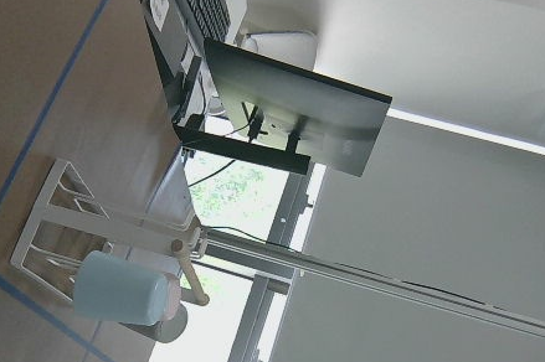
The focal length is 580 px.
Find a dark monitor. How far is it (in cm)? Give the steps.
Pixel: (303, 112)
Edges: (216, 85), (376, 137)
Apparent span = sqrt((376 - 216)**2 + (137 - 85)**2) = 168 px
True span ~ 31.0 cm
Depth = focal length * true span / apparent span = 580 * 31.0 / 168 = 107.0 cm
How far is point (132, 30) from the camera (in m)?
0.743
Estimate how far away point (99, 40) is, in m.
0.668
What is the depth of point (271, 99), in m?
1.046
